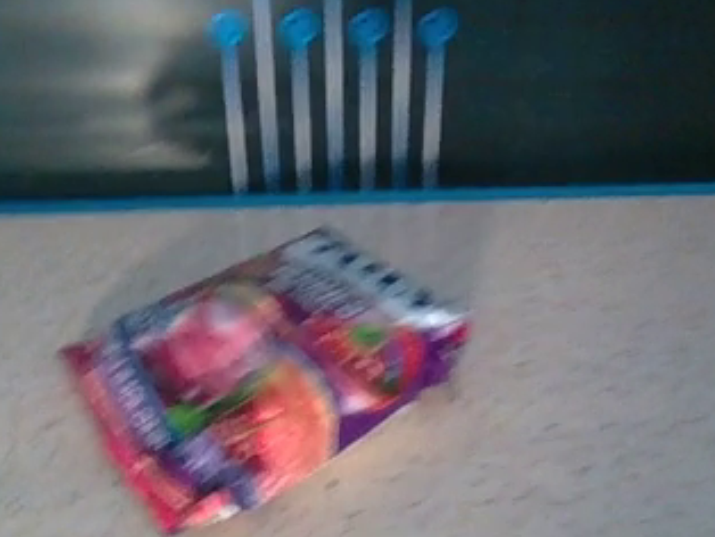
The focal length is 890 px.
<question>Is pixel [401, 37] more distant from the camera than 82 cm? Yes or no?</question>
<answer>no</answer>
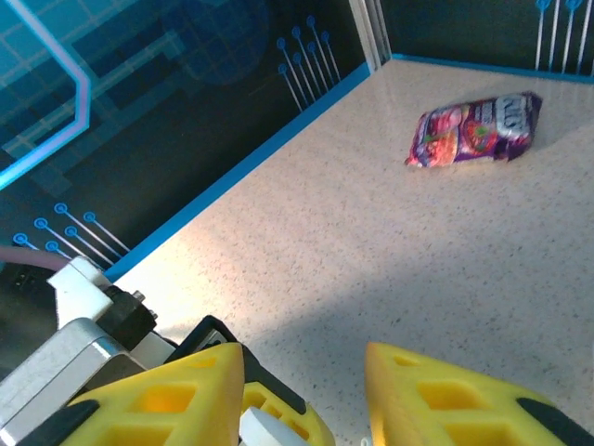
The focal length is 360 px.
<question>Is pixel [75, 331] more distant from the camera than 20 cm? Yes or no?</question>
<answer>no</answer>
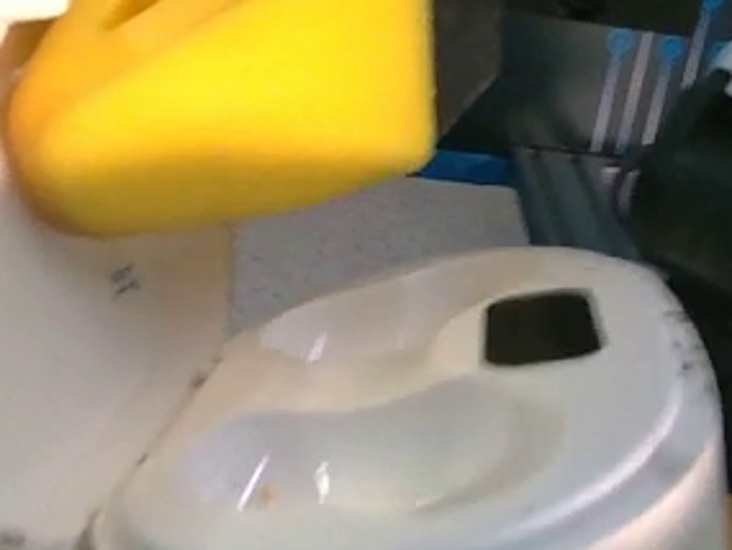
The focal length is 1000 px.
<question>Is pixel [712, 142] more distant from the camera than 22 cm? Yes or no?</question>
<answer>yes</answer>
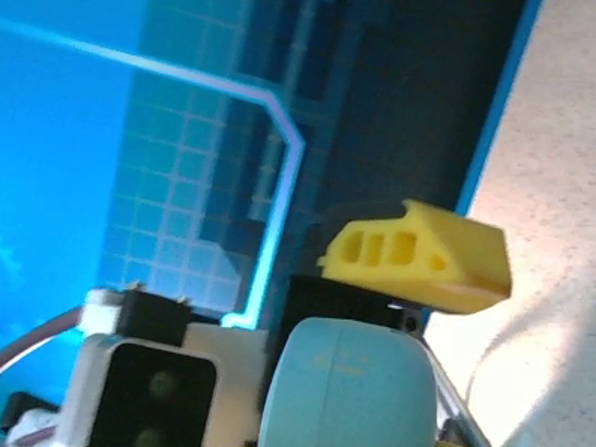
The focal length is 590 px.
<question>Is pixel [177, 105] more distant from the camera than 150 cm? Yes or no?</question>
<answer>no</answer>
